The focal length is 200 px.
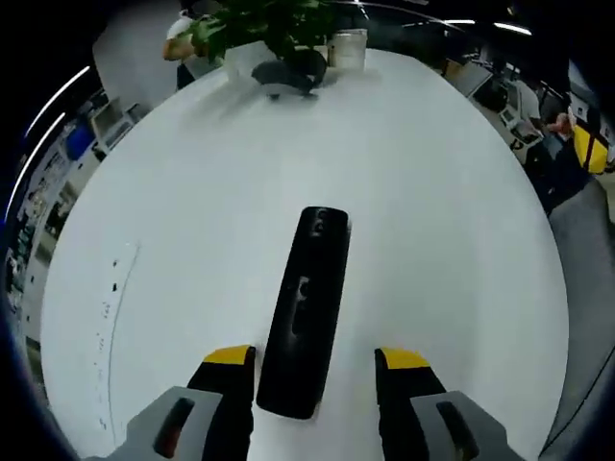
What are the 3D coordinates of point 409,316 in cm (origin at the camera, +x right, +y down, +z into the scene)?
(7.2, 5.5, 14.1)

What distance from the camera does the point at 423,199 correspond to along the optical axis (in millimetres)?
193

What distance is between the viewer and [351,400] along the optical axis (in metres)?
0.114

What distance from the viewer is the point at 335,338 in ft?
0.448

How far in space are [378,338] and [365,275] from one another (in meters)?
0.051

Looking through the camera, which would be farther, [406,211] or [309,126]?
[309,126]

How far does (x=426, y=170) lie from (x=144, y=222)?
368mm

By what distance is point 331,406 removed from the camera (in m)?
0.113

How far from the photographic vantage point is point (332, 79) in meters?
0.386

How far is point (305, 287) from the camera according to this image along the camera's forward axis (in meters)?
0.142

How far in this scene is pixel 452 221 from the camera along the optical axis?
7.08 inches

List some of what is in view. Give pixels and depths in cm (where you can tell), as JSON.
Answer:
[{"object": "white table", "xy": [462, 222], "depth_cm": 17.9}, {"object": "black remote control", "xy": [304, 312], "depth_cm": 13.4}, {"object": "potted plant", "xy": [270, 24]}]

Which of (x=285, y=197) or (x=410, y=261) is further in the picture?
(x=285, y=197)

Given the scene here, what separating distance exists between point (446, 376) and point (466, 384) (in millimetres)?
28

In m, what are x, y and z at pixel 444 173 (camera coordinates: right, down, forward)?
(0.164, -0.094, 0.214)

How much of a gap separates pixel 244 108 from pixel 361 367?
44.2 centimetres

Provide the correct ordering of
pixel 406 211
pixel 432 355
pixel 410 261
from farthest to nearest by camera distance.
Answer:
pixel 406 211 → pixel 410 261 → pixel 432 355

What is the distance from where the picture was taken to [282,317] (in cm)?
13.6
